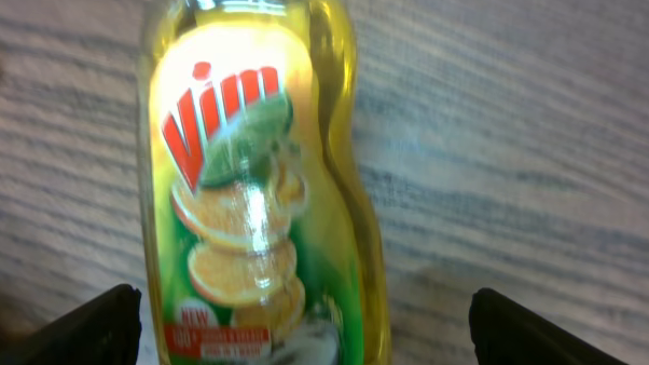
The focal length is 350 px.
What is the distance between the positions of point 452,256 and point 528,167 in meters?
0.04

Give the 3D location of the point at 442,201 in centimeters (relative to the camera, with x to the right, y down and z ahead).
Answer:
(4.1, 0.7, 12.4)

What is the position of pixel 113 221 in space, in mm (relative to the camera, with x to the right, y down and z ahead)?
(-76, 14, 123)

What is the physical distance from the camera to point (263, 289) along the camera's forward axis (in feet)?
0.25

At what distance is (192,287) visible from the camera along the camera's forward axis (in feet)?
0.26

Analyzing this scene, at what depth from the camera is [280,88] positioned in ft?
0.26

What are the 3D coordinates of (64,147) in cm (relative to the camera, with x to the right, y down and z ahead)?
(-9.5, -1.3, 12.3)

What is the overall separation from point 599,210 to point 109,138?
0.18 metres

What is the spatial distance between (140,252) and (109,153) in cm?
3.7

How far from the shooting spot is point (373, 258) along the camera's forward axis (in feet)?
0.40

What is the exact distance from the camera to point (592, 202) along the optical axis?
124mm

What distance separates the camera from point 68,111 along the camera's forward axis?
12.3 centimetres

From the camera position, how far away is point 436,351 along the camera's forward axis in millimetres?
124

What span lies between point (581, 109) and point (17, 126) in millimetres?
202

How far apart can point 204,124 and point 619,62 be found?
141 mm

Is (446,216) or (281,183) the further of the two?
(446,216)

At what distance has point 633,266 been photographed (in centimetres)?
12.4

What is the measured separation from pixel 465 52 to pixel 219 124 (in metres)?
0.09

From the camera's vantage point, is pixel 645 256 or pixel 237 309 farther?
pixel 645 256

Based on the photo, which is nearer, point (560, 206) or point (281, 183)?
point (281, 183)

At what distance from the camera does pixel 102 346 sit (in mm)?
79
